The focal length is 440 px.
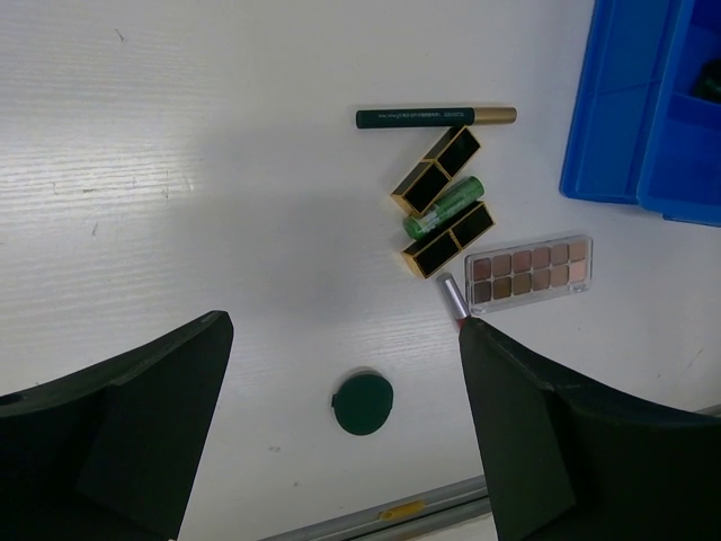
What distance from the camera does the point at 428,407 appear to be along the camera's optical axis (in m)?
0.396

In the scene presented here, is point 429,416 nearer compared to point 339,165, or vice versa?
point 339,165

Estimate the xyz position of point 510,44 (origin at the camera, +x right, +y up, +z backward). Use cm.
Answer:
(11.9, 18.2, -34.7)

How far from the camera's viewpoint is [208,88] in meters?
0.287

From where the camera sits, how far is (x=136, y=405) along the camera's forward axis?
0.084 meters

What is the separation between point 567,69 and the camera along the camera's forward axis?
1.207 feet

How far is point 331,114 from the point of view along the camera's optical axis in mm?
315

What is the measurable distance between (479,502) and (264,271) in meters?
0.321

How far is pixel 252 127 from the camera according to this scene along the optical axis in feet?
0.986

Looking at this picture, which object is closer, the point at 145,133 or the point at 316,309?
the point at 145,133

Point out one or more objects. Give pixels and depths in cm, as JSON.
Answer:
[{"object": "desk", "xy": [168, 168], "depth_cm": 28.9}, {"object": "pink stick", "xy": [454, 296], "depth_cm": 37.1}]

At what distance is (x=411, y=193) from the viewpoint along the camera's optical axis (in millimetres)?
325

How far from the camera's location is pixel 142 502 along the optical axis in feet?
0.288

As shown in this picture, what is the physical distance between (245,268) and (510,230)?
0.226 m

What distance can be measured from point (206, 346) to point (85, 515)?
0.056 m

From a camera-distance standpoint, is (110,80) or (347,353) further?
(347,353)

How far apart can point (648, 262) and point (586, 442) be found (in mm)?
453

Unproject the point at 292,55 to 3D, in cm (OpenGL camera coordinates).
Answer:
(-4.6, 14.9, -29.9)
